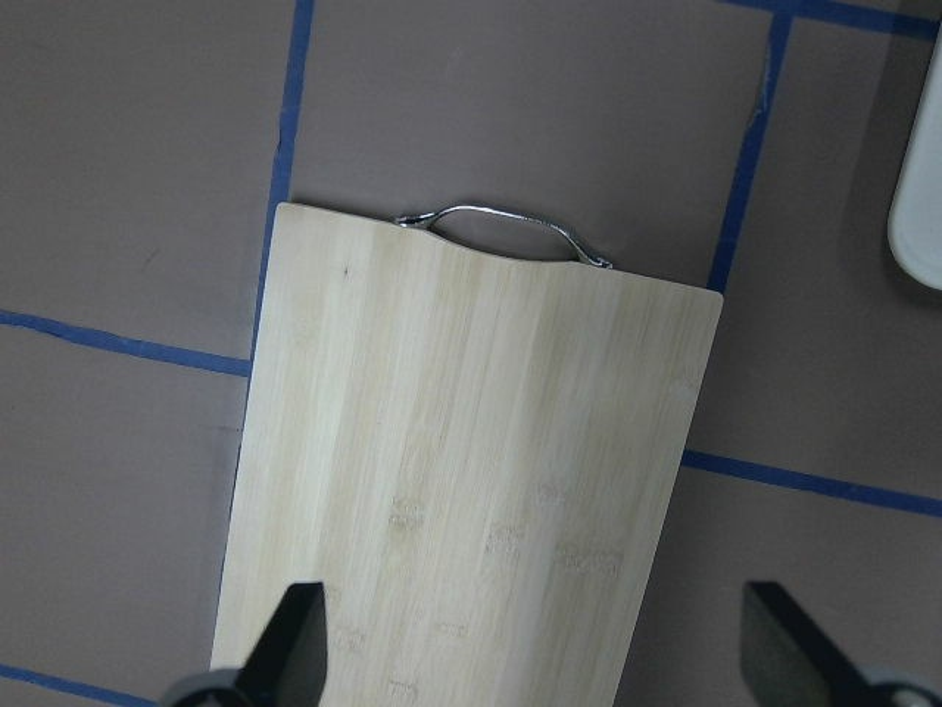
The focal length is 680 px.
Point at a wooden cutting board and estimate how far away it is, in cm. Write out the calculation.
Location: (468, 419)
Edge pixels: (243, 441), (659, 528)
Apparent size = √((659 - 243)² + (528 - 441)²) = 425 px
Physical size ≈ 23.9 cm
Distance from the camera = focal length · physical size / apparent size = 680 · 23.9 / 425 = 38.2 cm
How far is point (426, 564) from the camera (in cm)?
39.2
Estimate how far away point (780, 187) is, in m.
0.35
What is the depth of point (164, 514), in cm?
41.5
